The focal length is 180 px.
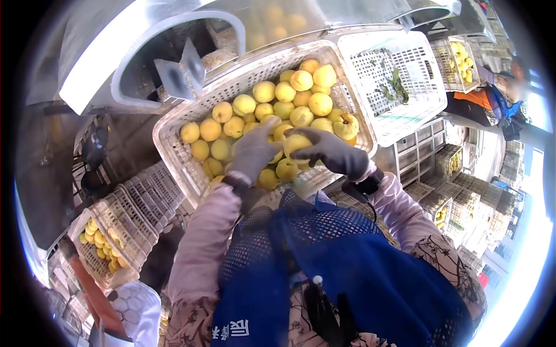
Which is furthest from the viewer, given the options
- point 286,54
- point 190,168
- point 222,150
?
point 222,150

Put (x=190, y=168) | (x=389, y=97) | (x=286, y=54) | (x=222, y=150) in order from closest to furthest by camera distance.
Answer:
1. (x=286, y=54)
2. (x=190, y=168)
3. (x=222, y=150)
4. (x=389, y=97)

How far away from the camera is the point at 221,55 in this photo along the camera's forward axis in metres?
0.266

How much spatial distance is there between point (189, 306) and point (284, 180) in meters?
0.430

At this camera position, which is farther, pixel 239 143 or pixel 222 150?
pixel 222 150

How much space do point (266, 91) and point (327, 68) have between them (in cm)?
19.7

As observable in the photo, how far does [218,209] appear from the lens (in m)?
0.312

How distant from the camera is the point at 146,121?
3.561 ft

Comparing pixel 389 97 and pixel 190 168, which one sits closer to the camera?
pixel 190 168

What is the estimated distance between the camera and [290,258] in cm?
20.9

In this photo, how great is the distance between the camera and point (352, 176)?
0.346m

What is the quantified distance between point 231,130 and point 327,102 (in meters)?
0.303

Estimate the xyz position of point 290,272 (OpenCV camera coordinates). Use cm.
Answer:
(0.6, 11.4, 19.3)

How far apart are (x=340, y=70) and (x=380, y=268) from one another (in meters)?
0.471

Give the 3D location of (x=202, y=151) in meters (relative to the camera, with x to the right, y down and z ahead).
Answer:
(-0.271, -0.088, 0.531)

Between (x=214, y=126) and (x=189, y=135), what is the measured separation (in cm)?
8.4

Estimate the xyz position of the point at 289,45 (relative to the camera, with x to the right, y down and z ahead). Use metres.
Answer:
(0.008, -0.326, 0.346)

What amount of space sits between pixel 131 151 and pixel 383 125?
58.35 inches

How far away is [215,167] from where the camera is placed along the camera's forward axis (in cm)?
55.2

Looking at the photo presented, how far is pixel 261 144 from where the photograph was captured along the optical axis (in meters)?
0.398

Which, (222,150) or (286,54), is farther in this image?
(222,150)

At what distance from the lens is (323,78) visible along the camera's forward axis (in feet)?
1.402

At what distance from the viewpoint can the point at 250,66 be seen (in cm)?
34.2
